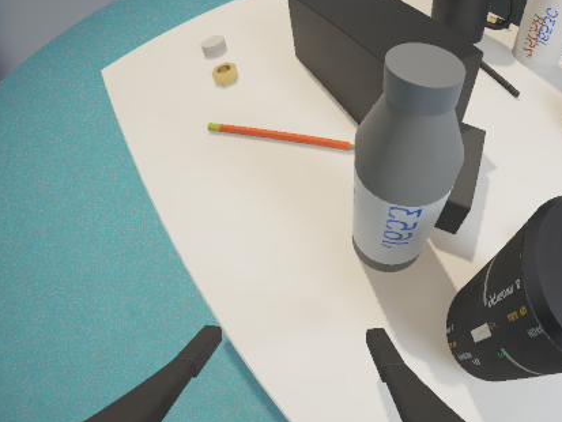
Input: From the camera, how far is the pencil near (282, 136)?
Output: 27.8 cm.
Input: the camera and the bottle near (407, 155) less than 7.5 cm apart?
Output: No.
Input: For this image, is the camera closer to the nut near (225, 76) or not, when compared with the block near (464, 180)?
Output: No.
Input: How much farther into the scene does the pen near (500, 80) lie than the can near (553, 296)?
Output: 20.0 cm.
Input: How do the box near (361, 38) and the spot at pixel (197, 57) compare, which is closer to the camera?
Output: The box near (361, 38).
